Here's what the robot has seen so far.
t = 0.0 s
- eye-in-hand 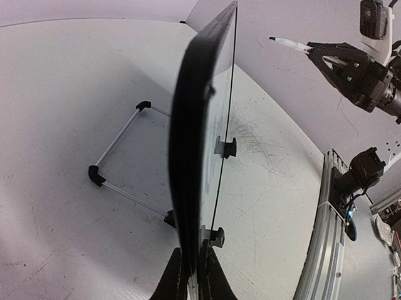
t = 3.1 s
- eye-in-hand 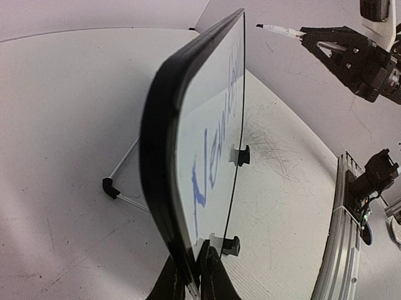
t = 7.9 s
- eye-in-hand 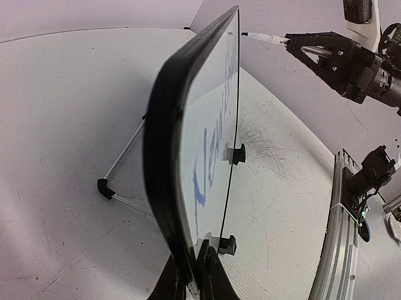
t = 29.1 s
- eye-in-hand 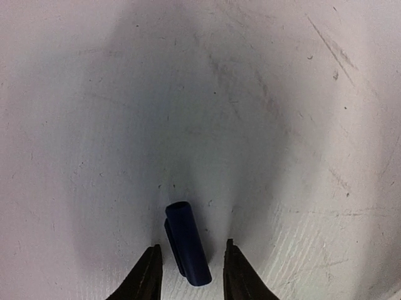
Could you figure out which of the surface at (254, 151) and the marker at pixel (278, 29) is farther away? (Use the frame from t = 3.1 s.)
The surface at (254, 151) lies farther out.
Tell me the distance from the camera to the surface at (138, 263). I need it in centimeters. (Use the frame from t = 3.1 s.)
Roughly 18.7cm from the viewpoint.
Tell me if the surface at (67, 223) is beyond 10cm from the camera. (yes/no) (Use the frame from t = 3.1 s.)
Yes
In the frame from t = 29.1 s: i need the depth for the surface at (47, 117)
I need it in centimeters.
I'd say 9.0cm.
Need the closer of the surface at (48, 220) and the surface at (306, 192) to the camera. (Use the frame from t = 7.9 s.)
The surface at (48, 220) is closest.
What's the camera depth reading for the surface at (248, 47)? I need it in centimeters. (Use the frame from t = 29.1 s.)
I'd say 8.9cm.
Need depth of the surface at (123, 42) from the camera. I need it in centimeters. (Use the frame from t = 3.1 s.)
Close to 45.7cm.
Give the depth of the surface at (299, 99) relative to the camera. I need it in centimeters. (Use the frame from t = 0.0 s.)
Roughly 66.4cm.
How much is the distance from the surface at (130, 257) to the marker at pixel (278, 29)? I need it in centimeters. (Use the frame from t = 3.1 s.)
28.5cm
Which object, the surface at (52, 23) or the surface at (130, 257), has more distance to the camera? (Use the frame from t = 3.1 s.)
The more distant is the surface at (52, 23).
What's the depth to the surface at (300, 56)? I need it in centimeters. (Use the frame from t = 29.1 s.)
Approximately 9.0cm.
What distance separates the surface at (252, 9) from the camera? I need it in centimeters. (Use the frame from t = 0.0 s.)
Estimated at 63.4cm.
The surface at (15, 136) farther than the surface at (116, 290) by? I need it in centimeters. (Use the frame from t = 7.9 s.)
4.1cm more distance.
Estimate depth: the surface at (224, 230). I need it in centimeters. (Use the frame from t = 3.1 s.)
Roughly 25.3cm.
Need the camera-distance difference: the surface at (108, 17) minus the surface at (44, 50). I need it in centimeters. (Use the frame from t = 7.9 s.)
It's 17.5cm deeper.
